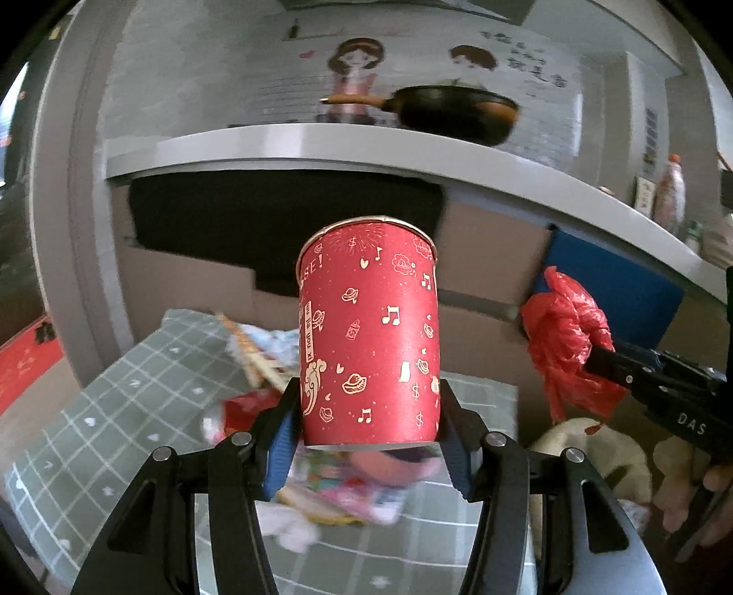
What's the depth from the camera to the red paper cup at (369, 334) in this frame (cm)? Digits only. 9.1
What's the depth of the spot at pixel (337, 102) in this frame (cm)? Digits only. 59.3
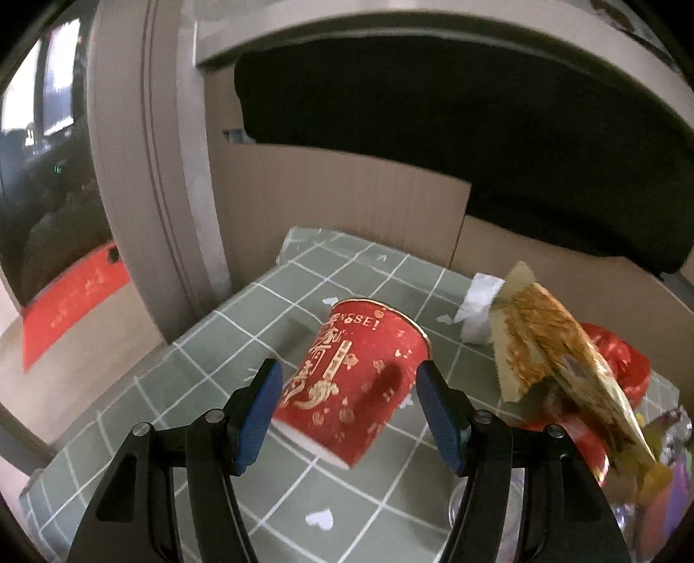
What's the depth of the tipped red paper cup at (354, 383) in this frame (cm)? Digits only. 12.0
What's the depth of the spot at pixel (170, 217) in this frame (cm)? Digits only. 43.2
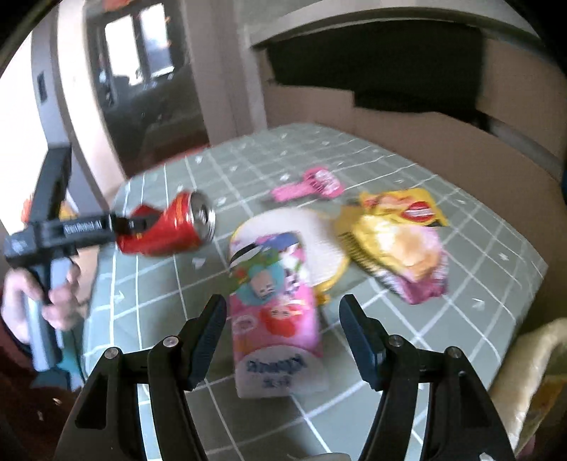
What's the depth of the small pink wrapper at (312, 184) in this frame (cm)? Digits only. 24.5
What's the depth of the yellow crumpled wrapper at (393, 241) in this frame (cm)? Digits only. 16.1
